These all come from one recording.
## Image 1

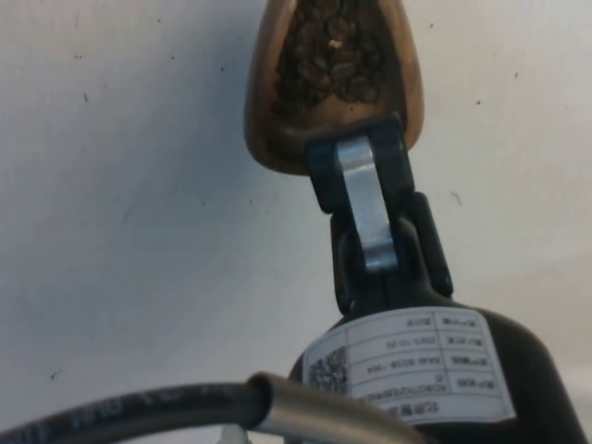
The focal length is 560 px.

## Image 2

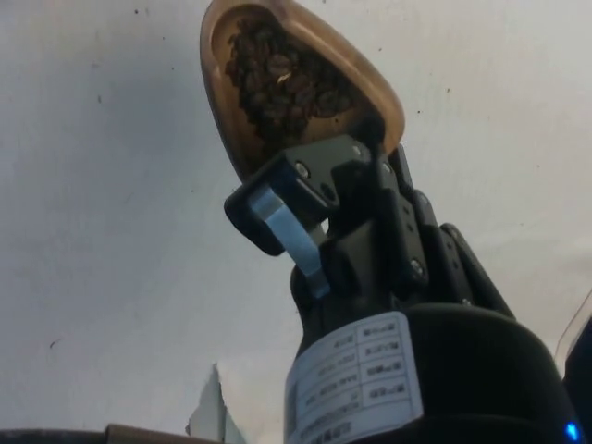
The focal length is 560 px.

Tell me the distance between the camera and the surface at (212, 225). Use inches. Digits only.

18.9

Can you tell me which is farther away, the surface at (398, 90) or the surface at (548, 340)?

surface at (548, 340)

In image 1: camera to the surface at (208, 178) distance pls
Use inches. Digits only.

14.6

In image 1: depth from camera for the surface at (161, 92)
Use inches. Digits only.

13.0

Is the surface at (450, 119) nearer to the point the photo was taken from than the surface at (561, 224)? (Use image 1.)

yes

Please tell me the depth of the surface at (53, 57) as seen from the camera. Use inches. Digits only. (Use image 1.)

12.3

